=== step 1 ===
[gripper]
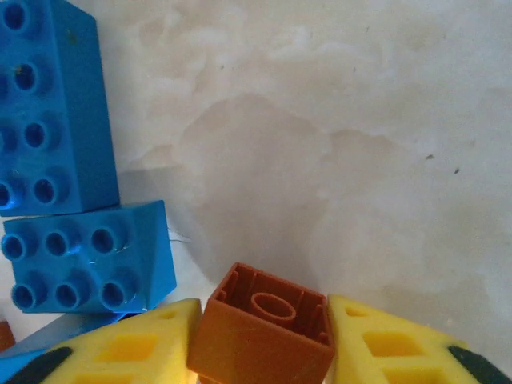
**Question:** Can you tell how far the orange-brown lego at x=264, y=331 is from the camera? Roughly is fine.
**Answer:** 75 mm.

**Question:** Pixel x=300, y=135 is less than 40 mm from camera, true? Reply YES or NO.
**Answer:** NO.

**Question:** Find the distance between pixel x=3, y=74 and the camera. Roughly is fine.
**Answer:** 91 mm.

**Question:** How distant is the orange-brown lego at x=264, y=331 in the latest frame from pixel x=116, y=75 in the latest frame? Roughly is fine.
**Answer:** 94 mm.

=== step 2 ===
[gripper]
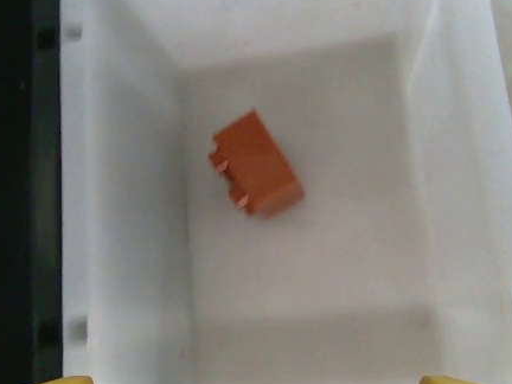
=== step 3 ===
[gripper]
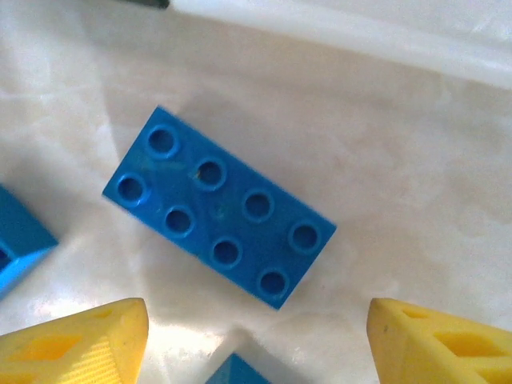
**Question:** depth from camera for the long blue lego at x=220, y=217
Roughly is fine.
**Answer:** 90 mm.

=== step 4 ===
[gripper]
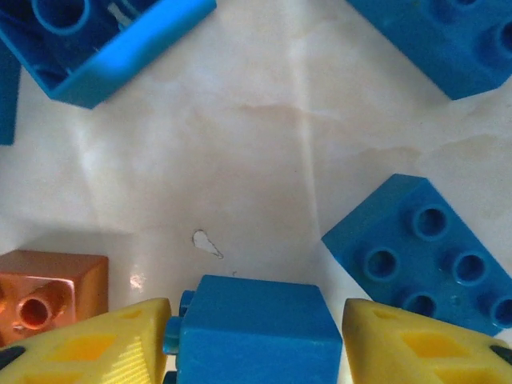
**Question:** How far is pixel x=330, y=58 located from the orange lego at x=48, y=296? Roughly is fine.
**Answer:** 103 mm.

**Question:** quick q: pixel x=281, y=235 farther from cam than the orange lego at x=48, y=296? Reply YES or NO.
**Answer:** YES.

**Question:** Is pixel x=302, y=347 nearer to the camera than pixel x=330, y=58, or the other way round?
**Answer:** Pixel x=302, y=347.

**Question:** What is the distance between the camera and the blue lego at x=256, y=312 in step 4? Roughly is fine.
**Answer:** 81 mm.

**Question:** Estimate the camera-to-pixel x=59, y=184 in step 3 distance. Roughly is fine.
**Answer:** 110 mm.

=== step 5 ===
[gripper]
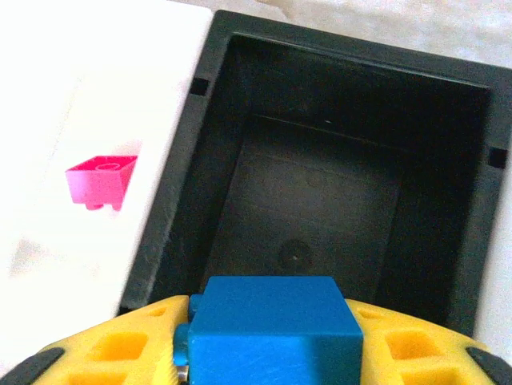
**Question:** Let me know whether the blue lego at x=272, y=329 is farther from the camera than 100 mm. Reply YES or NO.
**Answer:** NO.

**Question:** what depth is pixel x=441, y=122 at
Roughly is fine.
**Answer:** 135 mm.

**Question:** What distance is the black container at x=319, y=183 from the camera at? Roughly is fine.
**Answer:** 189 mm.

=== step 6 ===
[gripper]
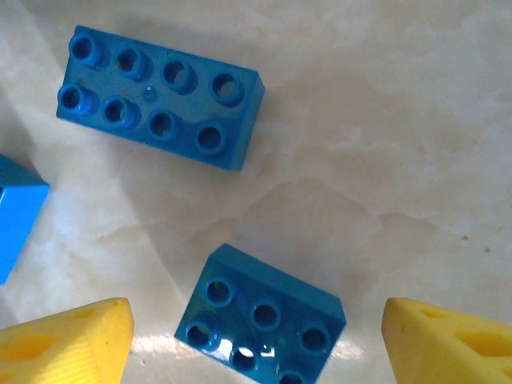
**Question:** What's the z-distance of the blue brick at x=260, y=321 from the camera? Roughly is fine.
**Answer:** 96 mm.

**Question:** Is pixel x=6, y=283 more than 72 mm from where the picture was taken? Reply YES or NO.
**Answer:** YES.

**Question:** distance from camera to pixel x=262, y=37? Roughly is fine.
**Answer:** 112 mm.

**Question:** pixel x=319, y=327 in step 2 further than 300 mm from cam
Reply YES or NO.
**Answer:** NO.

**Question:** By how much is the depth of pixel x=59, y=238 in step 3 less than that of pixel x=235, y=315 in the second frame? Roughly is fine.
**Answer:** 78 mm.

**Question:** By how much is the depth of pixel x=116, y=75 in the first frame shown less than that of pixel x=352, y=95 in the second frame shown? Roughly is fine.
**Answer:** 94 mm.

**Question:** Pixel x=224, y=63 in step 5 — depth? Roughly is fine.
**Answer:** 126 mm.

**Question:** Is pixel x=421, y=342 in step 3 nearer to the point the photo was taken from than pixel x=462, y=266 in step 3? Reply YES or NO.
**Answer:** YES.

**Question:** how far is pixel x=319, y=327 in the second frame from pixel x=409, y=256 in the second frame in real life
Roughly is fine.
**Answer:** 45 mm.

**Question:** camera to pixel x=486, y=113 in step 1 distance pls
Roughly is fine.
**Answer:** 85 mm.

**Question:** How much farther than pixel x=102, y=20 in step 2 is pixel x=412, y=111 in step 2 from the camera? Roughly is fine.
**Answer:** 42 mm.

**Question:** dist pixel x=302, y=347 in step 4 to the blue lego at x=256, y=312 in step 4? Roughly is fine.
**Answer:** 15 mm.

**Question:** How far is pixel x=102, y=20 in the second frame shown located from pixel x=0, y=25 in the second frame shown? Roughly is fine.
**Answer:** 58 mm.

